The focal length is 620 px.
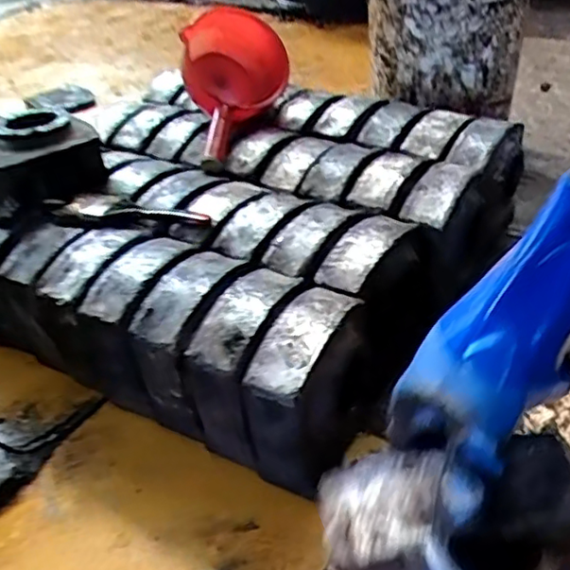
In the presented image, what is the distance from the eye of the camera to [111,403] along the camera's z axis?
74.6 centimetres

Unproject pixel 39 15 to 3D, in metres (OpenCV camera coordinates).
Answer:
(-0.548, -0.601, 1.381)

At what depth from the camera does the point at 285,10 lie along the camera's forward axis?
4.450 feet

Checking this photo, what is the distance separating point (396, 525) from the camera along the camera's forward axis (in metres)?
0.373

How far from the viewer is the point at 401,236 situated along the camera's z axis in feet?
2.252

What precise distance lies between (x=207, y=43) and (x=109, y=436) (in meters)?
0.525

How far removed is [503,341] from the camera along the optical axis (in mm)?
334

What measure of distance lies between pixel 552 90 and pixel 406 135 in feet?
1.855

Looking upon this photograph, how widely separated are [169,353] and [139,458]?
15.9 cm

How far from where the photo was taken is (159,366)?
640 millimetres

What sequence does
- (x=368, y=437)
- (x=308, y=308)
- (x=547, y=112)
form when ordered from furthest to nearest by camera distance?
(x=547, y=112) → (x=368, y=437) → (x=308, y=308)

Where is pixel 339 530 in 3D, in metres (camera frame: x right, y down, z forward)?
(0.035, 0.157, 0.395)

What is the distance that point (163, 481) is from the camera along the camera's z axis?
675mm

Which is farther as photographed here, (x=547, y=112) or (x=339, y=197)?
(x=547, y=112)

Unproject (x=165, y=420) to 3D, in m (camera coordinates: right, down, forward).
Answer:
(-0.138, 0.156, 0.715)

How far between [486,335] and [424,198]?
1.385 ft

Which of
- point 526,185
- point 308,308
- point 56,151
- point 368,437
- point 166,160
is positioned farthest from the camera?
point 526,185

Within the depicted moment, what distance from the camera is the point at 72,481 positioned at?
67.4cm

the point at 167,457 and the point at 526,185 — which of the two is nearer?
the point at 167,457

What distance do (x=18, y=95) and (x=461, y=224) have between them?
1030 millimetres

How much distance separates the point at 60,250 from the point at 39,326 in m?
0.101

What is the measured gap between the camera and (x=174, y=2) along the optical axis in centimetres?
128.9

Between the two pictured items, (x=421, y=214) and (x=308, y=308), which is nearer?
(x=308, y=308)
